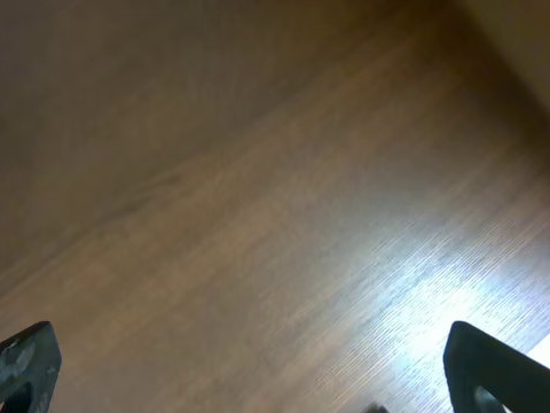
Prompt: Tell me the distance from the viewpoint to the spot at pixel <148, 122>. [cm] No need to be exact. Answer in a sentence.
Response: Along the camera's viewing axis, the spot at pixel <148, 122> is 38 centimeters out.

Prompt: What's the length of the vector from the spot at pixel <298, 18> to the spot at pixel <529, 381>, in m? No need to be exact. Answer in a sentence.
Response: The estimated distance from the spot at pixel <529, 381> to the spot at pixel <298, 18> is 0.42 meters.

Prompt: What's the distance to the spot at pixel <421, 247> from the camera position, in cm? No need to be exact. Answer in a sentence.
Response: The spot at pixel <421, 247> has a depth from the camera of 41 centimeters.

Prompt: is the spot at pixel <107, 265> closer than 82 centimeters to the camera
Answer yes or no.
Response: Yes.

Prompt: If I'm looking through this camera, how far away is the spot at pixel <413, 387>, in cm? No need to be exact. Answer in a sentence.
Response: Looking through the camera, the spot at pixel <413, 387> is about 40 centimeters away.

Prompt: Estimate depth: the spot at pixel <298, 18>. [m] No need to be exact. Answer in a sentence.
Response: The spot at pixel <298, 18> lies at roughly 0.41 meters from the camera.

